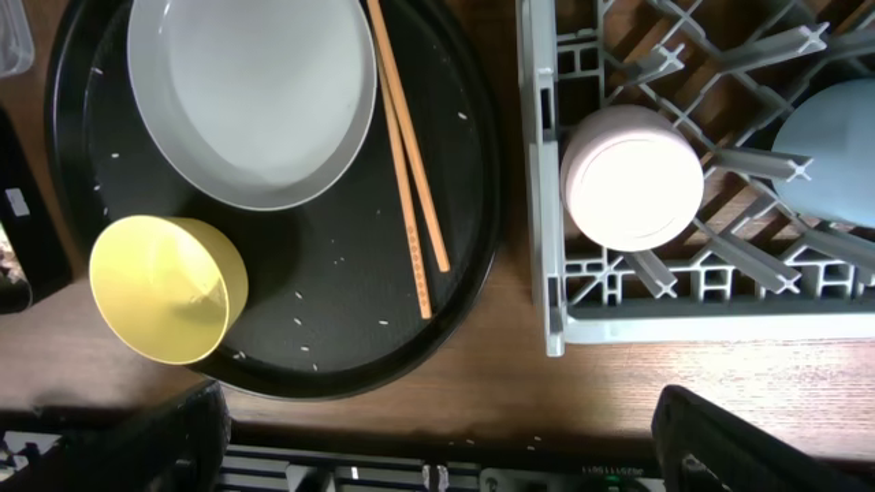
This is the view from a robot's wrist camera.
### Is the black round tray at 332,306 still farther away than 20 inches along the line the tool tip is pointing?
No.

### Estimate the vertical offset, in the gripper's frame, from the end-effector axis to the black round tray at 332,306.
Down: 4.9 inches.

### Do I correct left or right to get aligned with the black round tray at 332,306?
Left.

